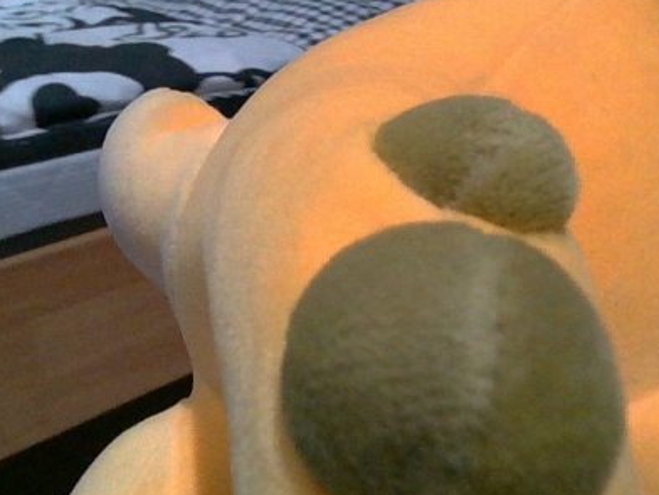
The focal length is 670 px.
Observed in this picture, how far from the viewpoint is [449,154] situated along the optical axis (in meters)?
0.064

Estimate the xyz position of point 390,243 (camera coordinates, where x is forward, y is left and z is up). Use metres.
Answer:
(0.061, -0.006, 0.000)

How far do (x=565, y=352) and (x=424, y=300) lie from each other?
0.49 inches

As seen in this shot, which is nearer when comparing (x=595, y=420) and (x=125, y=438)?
(x=595, y=420)

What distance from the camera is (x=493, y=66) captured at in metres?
0.111

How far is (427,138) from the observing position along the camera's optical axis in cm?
6.7

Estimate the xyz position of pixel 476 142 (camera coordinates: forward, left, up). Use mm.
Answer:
(64, -14, 10)

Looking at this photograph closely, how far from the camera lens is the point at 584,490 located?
5.4 centimetres

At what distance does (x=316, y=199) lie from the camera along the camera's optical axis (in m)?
0.067

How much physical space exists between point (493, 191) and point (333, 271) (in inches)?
0.65

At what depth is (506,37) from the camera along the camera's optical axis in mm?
117

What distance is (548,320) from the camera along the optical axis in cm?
5.6

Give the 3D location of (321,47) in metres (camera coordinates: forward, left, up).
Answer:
(0.115, 0.001, 0.035)

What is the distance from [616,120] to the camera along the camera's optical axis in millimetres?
112

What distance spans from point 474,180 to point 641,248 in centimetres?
5.9

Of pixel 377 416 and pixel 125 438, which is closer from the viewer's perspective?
pixel 377 416

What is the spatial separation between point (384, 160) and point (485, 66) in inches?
2.04

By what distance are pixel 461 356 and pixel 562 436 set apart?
0.034 ft

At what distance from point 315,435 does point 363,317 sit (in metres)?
0.010

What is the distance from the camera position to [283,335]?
0.202ft
